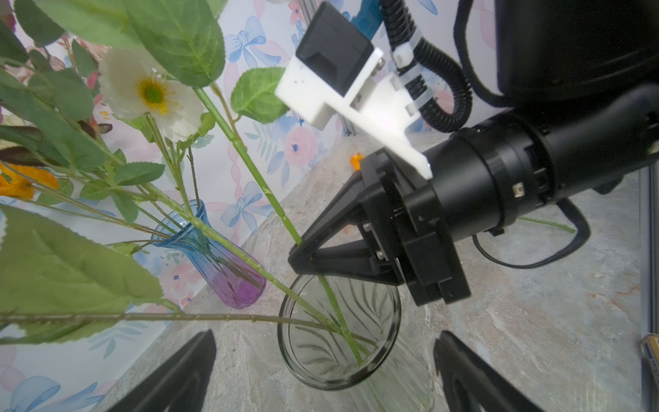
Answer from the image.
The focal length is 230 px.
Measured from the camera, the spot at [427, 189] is 4.0 inches away.
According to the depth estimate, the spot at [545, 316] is 11.5 inches from the camera.
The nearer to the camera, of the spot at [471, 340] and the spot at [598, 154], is the spot at [598, 154].
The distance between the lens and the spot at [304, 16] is 28.2 inches.
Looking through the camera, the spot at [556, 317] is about 11.3 inches away.
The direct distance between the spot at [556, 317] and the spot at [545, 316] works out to 0.4 inches.
